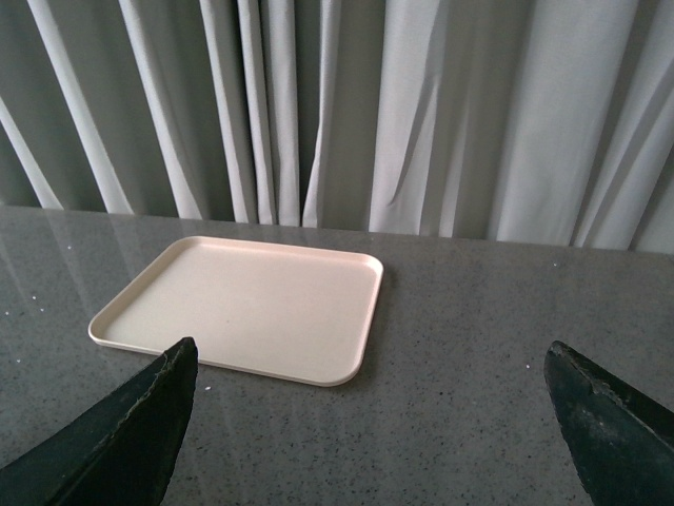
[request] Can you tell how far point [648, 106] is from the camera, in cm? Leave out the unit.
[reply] 45.6
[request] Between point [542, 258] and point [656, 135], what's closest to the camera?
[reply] point [656, 135]
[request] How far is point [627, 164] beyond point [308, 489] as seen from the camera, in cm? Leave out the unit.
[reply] 19.2
